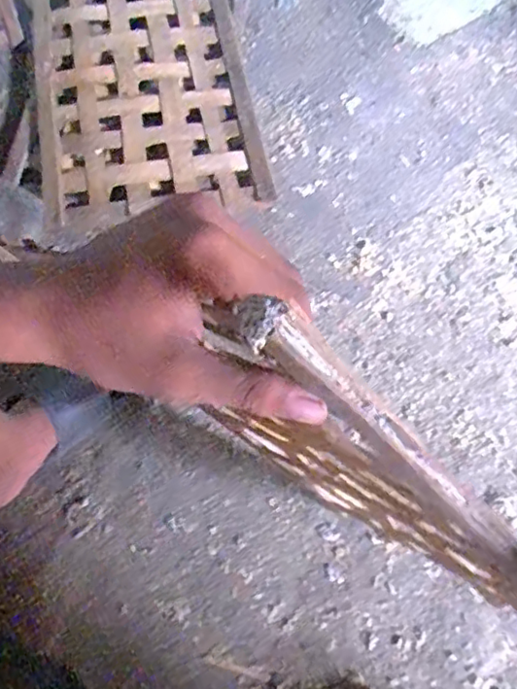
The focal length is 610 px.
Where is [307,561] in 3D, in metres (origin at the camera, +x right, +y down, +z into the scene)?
(0.058, 0.261, 0.751)

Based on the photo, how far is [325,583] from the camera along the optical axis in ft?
2.439

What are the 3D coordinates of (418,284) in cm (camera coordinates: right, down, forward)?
(23.6, -9.0, 92.2)

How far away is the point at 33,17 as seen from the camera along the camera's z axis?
103.4 cm

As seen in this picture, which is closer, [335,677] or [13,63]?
[335,677]

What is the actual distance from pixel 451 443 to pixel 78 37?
2.858 ft

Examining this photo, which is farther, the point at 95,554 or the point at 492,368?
the point at 492,368

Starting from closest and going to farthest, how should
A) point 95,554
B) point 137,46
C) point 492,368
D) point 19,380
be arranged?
point 19,380
point 95,554
point 492,368
point 137,46

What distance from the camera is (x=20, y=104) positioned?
3.196 ft

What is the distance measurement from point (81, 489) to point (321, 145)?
2.146ft

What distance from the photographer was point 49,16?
1.021 m

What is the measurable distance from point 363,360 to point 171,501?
1.076ft

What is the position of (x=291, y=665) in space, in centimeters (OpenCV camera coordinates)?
(3.5, 36.1, 70.4)

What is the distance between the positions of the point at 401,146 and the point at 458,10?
13.11 inches

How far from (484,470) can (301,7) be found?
0.884 meters

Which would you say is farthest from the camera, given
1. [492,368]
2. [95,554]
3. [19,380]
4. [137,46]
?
[137,46]

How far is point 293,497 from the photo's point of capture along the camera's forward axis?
0.774 m

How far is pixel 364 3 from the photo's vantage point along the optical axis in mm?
1144

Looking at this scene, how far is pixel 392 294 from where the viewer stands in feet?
2.990

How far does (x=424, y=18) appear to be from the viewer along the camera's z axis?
1.119 metres

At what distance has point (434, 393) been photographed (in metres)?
0.855

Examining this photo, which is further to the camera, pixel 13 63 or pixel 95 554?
pixel 13 63

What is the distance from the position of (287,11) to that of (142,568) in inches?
39.02
